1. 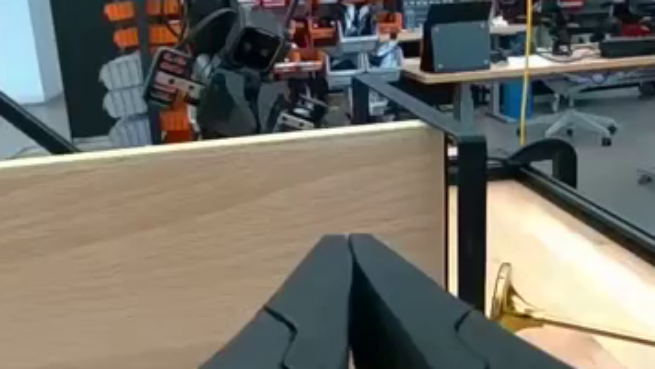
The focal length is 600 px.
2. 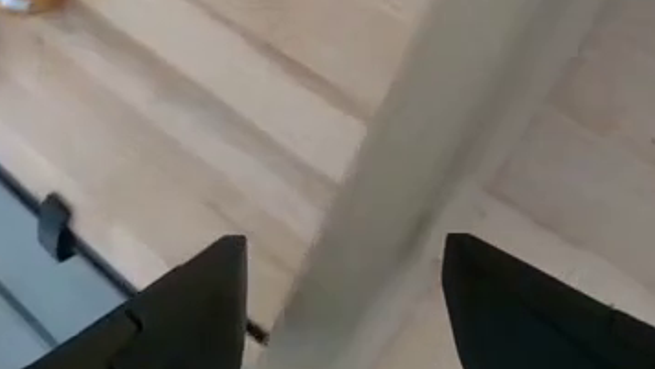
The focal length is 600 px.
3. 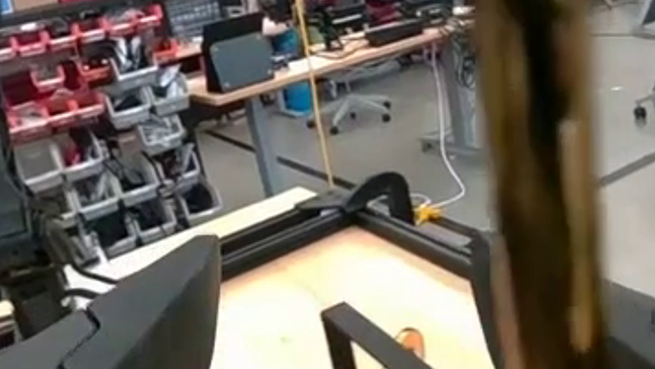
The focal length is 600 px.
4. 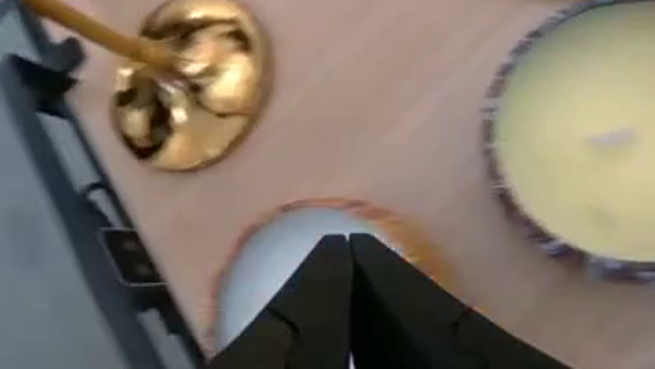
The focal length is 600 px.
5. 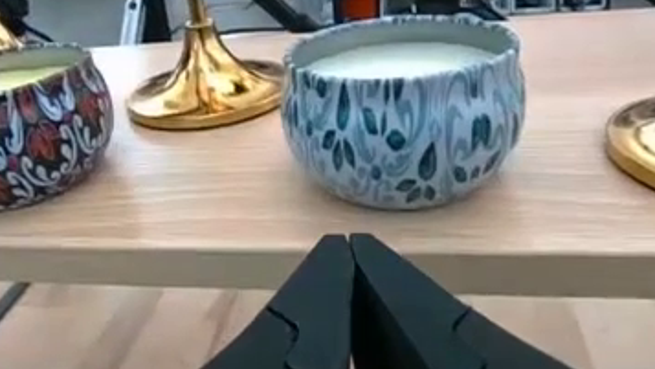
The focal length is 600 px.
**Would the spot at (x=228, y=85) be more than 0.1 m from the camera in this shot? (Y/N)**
Y.

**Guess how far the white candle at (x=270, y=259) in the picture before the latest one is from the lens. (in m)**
0.15 m.

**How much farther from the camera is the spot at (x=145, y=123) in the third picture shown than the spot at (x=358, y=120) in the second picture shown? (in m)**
1.85 m.

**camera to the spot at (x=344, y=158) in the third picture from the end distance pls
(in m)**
3.62 m.

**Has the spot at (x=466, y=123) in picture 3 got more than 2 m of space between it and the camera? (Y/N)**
Y.

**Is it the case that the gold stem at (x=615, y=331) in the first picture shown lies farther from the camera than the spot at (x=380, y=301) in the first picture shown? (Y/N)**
Y.

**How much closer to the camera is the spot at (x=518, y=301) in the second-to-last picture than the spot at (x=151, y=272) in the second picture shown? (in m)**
0.28 m.

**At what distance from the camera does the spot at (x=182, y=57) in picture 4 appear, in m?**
0.20 m.

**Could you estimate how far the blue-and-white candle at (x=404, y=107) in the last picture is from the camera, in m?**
0.13 m.

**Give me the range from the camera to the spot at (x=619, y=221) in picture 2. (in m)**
0.26 m.

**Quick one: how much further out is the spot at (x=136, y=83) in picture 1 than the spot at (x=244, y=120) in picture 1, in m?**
2.16 m.

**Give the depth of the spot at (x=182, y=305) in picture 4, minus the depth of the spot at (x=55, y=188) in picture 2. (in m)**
-0.26 m.

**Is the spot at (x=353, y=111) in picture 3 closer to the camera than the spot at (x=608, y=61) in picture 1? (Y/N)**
N.

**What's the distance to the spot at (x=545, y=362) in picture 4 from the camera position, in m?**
0.06 m.

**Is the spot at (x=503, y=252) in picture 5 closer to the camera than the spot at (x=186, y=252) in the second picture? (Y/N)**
Y.

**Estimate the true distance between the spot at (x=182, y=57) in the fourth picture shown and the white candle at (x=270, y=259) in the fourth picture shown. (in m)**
0.09 m.

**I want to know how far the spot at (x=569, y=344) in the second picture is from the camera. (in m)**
0.07 m.

